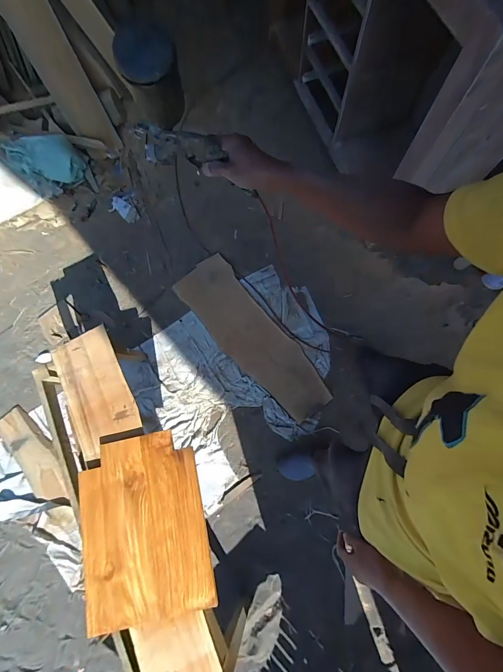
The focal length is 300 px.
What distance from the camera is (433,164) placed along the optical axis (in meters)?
0.958

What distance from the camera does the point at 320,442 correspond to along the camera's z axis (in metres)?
1.320

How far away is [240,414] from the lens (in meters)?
1.375

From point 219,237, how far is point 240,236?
4.55 inches

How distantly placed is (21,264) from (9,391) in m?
0.698

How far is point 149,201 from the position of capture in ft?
5.736

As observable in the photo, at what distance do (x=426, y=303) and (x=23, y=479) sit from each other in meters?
2.010

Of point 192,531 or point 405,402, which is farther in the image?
point 192,531

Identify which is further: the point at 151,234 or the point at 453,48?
the point at 151,234

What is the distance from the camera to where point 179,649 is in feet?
2.661

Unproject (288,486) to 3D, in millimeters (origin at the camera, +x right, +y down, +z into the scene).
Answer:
(158, 640, 1275)

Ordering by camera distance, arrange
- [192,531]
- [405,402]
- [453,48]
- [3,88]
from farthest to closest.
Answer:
[3,88], [453,48], [192,531], [405,402]

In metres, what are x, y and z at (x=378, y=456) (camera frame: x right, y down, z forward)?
(0.234, 0.221, 0.550)

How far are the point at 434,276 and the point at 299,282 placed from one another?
615 millimetres

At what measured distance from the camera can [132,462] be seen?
920 millimetres

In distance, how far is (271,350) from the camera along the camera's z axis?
1453 millimetres

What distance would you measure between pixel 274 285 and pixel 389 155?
825 millimetres

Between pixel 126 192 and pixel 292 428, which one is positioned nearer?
pixel 292 428

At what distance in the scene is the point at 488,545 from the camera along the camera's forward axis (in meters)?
0.207

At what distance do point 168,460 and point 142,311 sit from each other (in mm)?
865

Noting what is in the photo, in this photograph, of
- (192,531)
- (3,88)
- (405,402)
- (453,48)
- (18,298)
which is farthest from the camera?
(3,88)

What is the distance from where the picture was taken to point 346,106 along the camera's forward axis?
1.214m

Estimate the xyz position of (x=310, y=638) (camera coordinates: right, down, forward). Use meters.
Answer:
(0.228, 1.169, 1.157)
